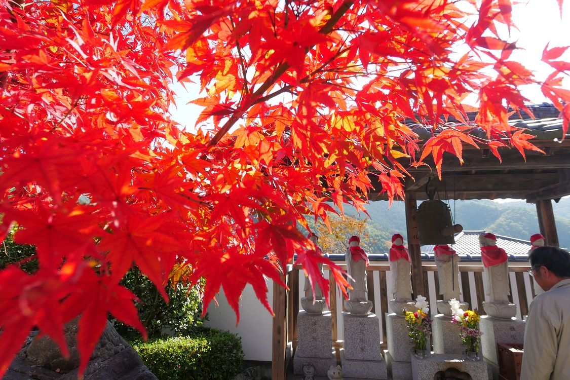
distance from the stone jizo statue seen at (496, 278) to pixel (139, 253): 3.65m
camera-nearest of pixel (139, 253) and the green shrub seen at (160, 310): Pixel (139, 253)
the concrete base block seen at (362, 337) → the green shrub seen at (160, 310) length: 2.15m
depth reading for the stone jizo statue seen at (496, 278): 3.63m
pixel (555, 313) or pixel (399, 270) in front: Pixel (555, 313)
pixel (416, 286) distance from pixel (555, 313): 1.99m
the concrete base block seen at (362, 337) depth estimate: 3.59m
pixel (416, 286) distance from viewpoint: 3.86m
